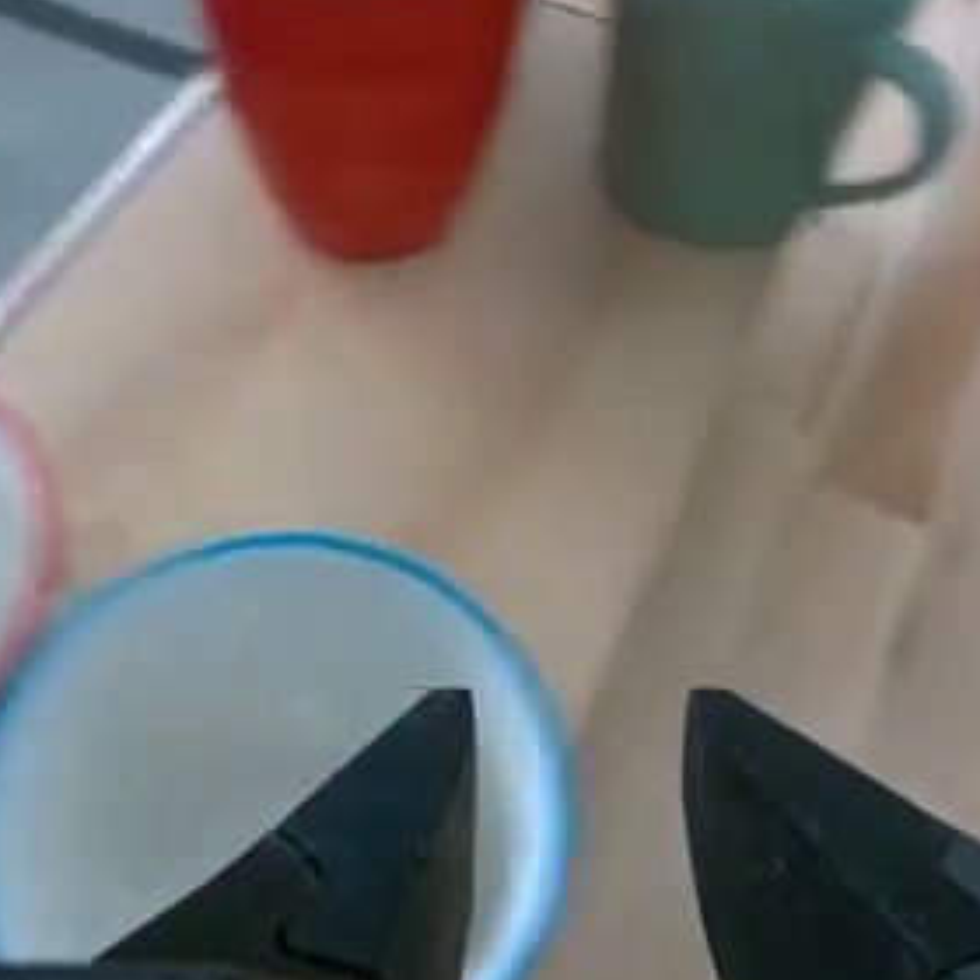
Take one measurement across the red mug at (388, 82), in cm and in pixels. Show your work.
Real span ~ 7.2 cm
Edges: (225, 82), (505, 82)
Span in pixels = 505 - 225 = 280 px
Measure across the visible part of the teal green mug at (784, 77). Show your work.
Real span ~ 8.9 cm
Edges: (614, 77), (946, 77)
Span in pixels = 946 - 614 = 332 px
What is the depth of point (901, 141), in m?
0.46
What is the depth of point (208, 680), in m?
0.17
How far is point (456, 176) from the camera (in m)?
0.32
